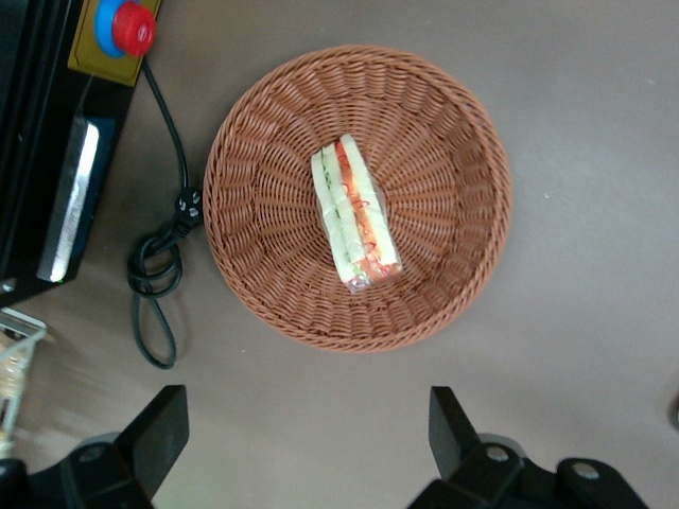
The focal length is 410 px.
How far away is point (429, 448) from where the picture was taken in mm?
516

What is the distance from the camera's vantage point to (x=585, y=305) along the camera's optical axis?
1.506 ft

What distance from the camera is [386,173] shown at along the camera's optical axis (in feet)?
1.358

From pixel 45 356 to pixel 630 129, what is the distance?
2.357 feet

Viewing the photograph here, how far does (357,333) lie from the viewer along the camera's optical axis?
1.424 feet

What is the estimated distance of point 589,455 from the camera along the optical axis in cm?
50.5

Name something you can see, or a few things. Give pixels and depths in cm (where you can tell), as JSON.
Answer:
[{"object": "sandwich", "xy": [357, 225], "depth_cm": 34.7}, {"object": "basket", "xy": [265, 127], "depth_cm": 40.6}, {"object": "looped black cable", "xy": [160, 265]}]

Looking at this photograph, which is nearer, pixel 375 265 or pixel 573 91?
pixel 375 265

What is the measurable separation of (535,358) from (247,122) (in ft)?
1.342

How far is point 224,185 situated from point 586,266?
39.4cm

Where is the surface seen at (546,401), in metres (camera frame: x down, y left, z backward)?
(0.170, -0.245, -0.490)

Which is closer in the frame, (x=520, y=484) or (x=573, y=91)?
(x=520, y=484)

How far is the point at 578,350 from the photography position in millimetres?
473

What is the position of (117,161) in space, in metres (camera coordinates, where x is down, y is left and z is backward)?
(-0.108, 0.247, -0.448)

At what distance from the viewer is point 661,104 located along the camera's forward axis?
0.404 meters

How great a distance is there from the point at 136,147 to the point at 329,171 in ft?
0.727

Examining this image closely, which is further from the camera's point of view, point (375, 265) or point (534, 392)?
point (534, 392)

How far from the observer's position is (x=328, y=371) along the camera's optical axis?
1.632 feet
